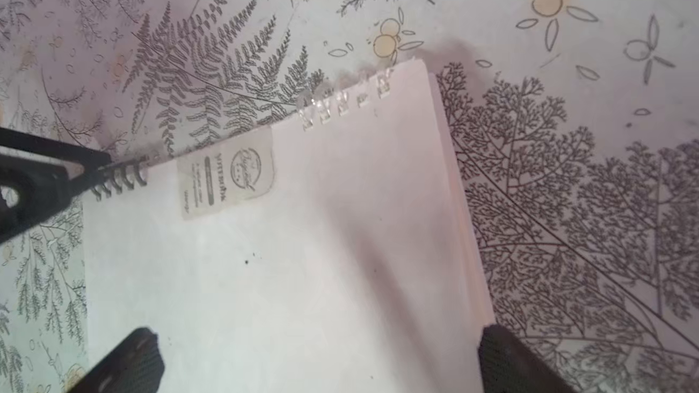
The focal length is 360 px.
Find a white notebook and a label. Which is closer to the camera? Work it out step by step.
White notebook: at (308, 295), depth ≈ 15.1 cm
Label: at (226, 174), depth ≈ 18.4 cm
Compare the depths: 15.1 < 18.4
Closer to the camera: white notebook
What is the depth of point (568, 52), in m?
0.129
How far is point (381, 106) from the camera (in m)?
0.151
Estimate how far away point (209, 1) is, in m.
0.209
